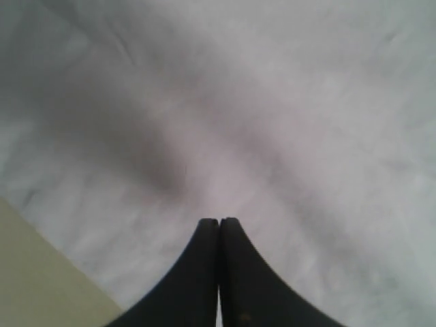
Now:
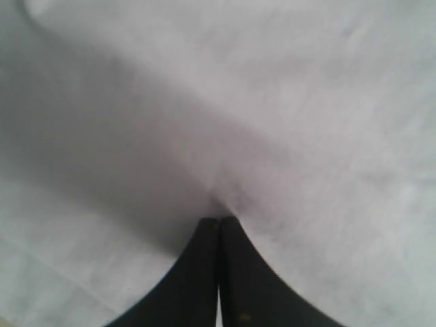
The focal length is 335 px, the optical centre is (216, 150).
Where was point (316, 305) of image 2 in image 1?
[330, 271]
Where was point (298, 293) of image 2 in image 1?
[316, 259]
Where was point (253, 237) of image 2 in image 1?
[281, 207]
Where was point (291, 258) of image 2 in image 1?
[313, 228]
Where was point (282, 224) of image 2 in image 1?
[307, 198]
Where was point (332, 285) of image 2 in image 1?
[346, 254]
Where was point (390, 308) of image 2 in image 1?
[395, 279]
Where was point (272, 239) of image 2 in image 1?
[297, 210]
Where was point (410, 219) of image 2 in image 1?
[420, 202]
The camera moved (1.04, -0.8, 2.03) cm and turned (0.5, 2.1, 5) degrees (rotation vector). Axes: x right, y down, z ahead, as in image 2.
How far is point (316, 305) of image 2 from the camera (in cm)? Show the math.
Match in image 1: (330, 271)
Lens distortion: small
Corrected for the turn = (330, 271) rotated by (-0.5, -2.1, -5) degrees = (327, 263)
Parallax in y = 263 - 305 = -42 px
Pixels from centre = 263 - 150 = 113 px
Depth = (focal length × move down - pixels from centre × move ahead) / parallax = (335 × (-0.8) - 113 × 2.03) / (-42) = (-268 - 229.39) / (-42) = -497.39 / (-42) = 11.8 cm
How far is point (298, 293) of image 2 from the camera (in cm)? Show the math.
Match in image 1: (316, 259)
Lens distortion: small
Corrected for the turn = (316, 259) rotated by (-0.5, -2.1, -5) degrees = (312, 253)
Parallax in y = 253 - 293 = -40 px
Pixels from centre = 253 - 150 = 103 px
Depth = (focal length × move down - pixels from centre × move ahead) / parallax = (335 × (-0.8) - 103 × 2.03) / (-40) = (-268 - 209.09) / (-40) = -477.09 / (-40) = 11.9 cm
